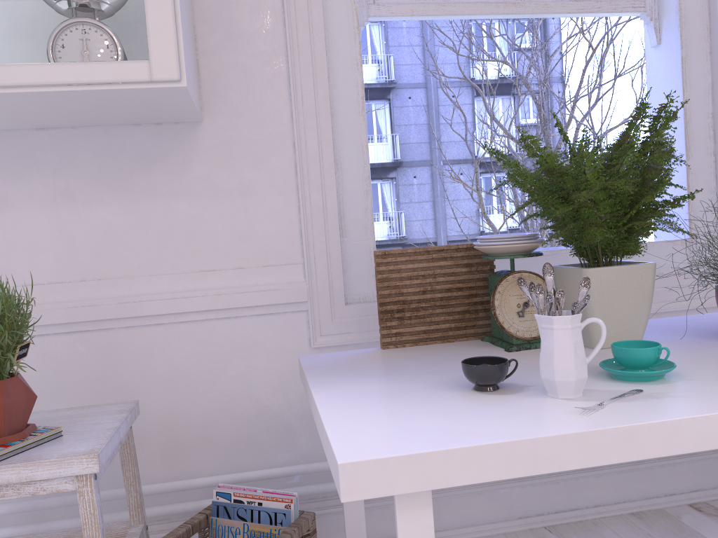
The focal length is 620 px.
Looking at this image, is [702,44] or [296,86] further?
[702,44]

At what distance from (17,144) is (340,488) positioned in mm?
1358

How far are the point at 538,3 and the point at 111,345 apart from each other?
5.42ft

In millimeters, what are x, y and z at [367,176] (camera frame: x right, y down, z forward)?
(23, -269, 1811)

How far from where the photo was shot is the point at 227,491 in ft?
4.82

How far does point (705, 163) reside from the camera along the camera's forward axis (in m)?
1.99

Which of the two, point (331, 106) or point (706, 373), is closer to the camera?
point (706, 373)

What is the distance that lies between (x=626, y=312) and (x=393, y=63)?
4267 millimetres

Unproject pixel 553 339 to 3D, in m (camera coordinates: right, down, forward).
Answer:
(0.30, 0.11, 0.95)

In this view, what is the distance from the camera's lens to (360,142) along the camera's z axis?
180 cm

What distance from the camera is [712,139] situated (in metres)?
1.99

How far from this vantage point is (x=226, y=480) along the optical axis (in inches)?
66.1

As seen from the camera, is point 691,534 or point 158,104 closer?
point 158,104

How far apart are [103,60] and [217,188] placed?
499 millimetres

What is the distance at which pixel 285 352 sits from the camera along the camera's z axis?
69.2 inches

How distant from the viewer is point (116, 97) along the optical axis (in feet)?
4.48

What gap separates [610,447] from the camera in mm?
817

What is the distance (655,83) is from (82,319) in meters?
1.94

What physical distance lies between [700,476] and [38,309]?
6.64ft

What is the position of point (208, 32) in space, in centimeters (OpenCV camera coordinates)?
(-41, -64, 169)

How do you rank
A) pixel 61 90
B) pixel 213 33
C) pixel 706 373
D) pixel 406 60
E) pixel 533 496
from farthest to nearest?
pixel 406 60 > pixel 533 496 > pixel 213 33 > pixel 61 90 > pixel 706 373

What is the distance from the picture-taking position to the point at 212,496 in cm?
174

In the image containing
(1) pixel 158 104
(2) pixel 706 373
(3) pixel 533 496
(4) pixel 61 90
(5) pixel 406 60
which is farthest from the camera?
(5) pixel 406 60
